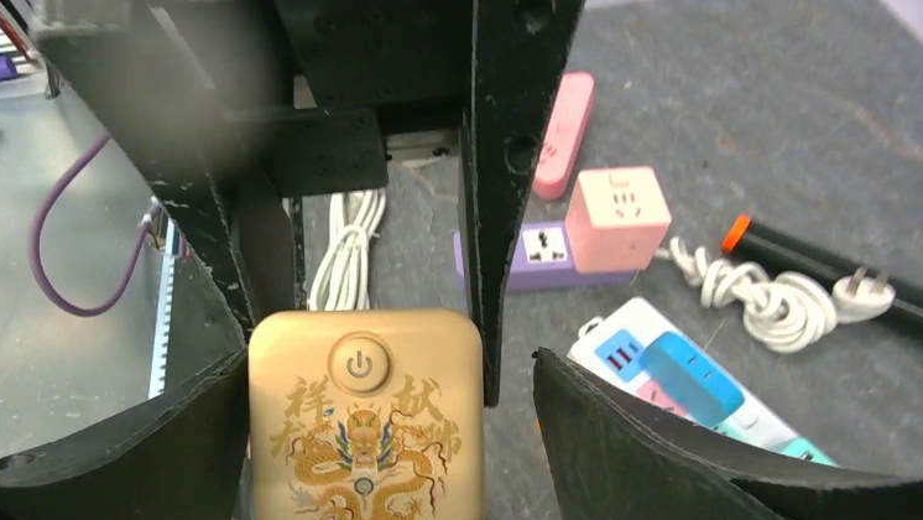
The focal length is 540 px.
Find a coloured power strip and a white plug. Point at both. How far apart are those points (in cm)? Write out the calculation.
Coloured power strip: pixel (609, 337), depth ~ 41.6 cm
White plug: pixel (867, 295), depth ~ 39.2 cm
Offset in the image plane ~ 18.7 cm
Depth offset = 41.6 - 39.2 = 2.4 cm
Distance = sqrt(offset in the image plane**2 + depth offset**2) = sqrt(18.7**2 + 2.4**2) = 18.9 cm
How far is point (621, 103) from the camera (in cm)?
58.1
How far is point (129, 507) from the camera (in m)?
0.08
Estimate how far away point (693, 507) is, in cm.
6.8
